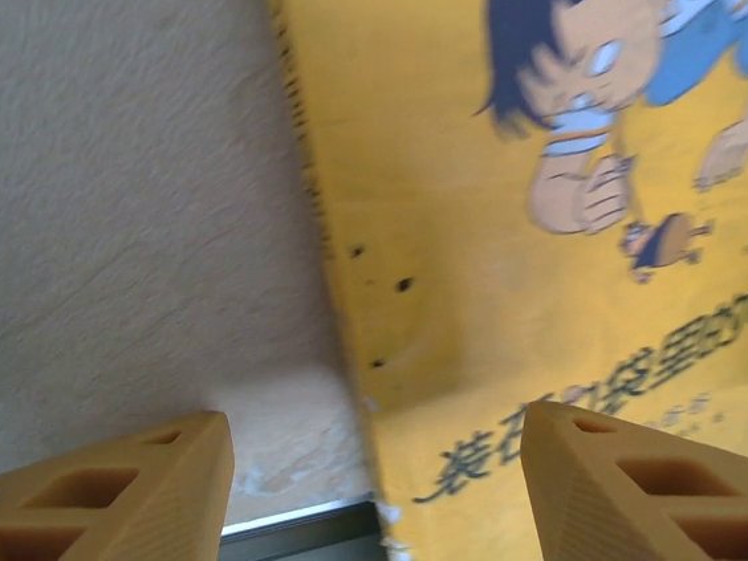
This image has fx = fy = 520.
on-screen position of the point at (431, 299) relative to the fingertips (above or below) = Above.
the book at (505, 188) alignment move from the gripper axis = Right by 23 mm, up by 40 mm.
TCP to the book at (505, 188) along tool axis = 17 mm.
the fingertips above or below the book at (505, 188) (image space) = Below.
